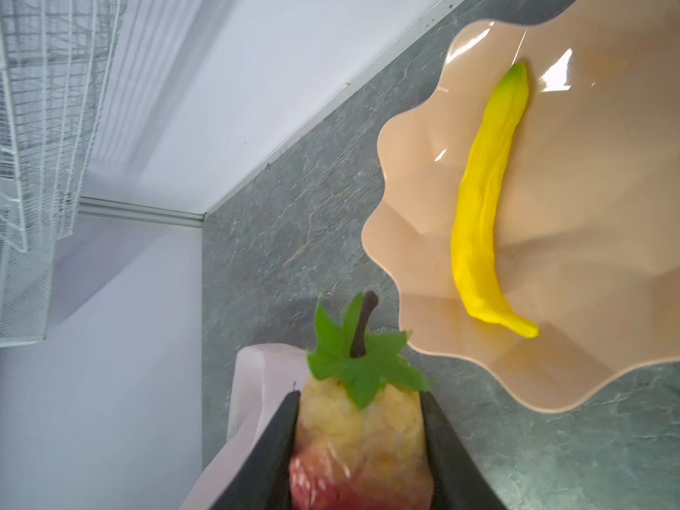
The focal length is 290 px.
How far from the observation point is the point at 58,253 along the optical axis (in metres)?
0.665

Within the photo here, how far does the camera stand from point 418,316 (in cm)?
24.2

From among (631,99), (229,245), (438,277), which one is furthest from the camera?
(229,245)

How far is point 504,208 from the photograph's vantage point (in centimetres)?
24.1

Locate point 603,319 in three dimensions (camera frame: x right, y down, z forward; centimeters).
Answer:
(16.6, 3.8, 17.3)

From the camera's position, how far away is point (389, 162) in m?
0.273

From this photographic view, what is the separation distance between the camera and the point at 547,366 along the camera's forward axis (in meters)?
0.180

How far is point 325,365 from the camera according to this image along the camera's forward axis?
83 mm

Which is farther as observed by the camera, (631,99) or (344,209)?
(344,209)

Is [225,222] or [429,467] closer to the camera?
[429,467]

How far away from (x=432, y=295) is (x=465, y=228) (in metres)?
0.061

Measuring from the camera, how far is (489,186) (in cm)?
22.8

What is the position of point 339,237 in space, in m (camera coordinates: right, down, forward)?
(0.001, -0.024, 0.400)

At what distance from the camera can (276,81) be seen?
15.88 inches

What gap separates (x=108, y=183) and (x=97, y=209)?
108mm

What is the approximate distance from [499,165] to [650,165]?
0.285ft

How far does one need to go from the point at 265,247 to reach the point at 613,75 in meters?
0.498
